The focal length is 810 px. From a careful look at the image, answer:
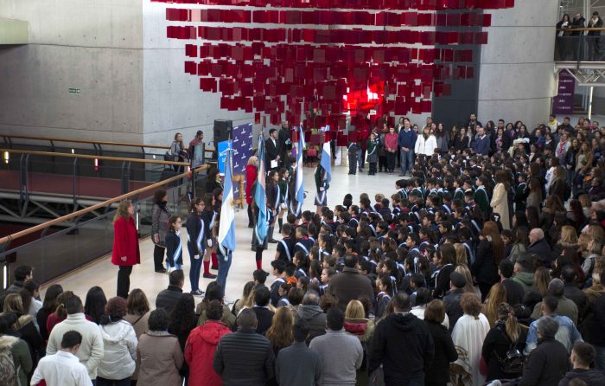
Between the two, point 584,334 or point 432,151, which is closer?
point 584,334

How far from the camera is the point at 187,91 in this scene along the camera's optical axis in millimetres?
21016

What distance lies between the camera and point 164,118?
2023cm

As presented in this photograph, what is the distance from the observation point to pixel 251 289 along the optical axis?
7.09 meters

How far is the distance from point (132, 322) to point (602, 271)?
4294mm

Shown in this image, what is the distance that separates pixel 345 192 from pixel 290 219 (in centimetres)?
810

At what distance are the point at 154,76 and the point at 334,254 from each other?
11.6 meters

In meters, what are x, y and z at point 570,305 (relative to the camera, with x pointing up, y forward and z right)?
(-0.97, 6.97, 2.30)

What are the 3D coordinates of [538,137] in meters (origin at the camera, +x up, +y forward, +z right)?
(1.45, 21.11, 6.15)

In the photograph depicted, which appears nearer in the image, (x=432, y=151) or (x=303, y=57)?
(x=303, y=57)

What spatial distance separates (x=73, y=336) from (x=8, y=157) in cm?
1326

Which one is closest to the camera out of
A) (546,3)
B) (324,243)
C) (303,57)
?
(303,57)

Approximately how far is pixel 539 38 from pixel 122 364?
69.1 feet

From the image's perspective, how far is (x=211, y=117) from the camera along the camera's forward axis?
22.2 m

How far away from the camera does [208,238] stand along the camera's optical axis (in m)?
11.8

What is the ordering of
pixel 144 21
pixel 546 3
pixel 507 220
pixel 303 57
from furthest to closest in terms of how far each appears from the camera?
pixel 546 3, pixel 144 21, pixel 507 220, pixel 303 57

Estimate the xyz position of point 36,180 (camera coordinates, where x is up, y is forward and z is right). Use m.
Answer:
(0.27, 17.42, -5.70)

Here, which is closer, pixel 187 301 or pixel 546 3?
pixel 187 301

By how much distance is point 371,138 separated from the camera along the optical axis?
21531mm

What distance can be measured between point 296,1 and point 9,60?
16.5 metres

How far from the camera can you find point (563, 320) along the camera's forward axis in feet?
21.7

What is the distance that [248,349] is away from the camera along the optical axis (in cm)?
599

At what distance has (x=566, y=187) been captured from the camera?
14.2 m
